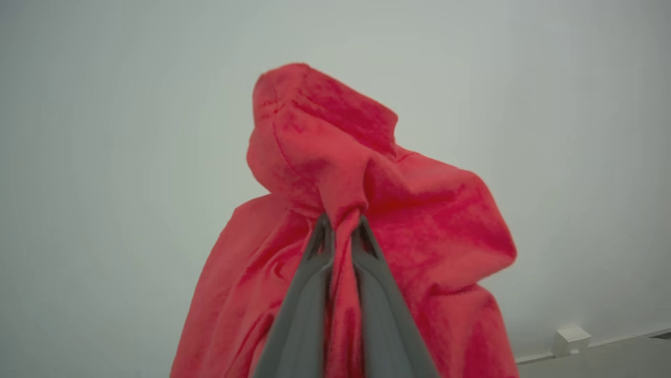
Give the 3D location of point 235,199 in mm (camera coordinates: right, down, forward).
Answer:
(-191, 35, 496)

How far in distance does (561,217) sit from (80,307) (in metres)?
1.09

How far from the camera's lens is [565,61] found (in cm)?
45.6

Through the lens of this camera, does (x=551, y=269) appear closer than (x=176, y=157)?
No

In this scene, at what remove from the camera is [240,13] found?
404 mm

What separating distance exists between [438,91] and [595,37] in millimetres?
310

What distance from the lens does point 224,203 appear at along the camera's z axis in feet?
1.63

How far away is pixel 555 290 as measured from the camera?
0.61 m

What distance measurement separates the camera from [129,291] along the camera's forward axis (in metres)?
0.55

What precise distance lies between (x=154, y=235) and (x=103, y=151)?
0.595 feet

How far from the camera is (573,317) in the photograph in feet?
2.14

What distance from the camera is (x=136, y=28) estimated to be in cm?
39.5

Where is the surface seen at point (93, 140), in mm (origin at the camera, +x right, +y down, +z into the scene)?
(-432, -71, 446)

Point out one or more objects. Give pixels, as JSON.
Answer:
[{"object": "garment", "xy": [419, 210]}]

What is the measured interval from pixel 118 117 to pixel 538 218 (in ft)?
2.78

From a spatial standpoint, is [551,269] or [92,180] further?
[551,269]

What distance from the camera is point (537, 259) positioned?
0.58 metres
